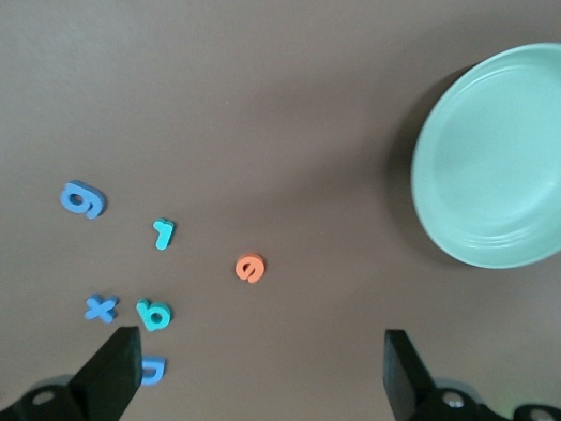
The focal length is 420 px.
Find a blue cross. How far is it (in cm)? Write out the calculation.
Pixel: (102, 309)
Edges: (88, 306), (114, 310)
Size in pixels = √((114 - 88)² + (310 - 306)²) = 26 px
True size ≈ 2.3 cm
Depth = focal length × true size / size in pixels = 420 × 2.3 / 26 = 37.2 cm
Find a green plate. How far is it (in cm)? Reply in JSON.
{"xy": [520, 160], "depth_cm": 37.5}
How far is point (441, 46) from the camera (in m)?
0.34
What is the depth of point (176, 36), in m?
0.32
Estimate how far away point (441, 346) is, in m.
0.44
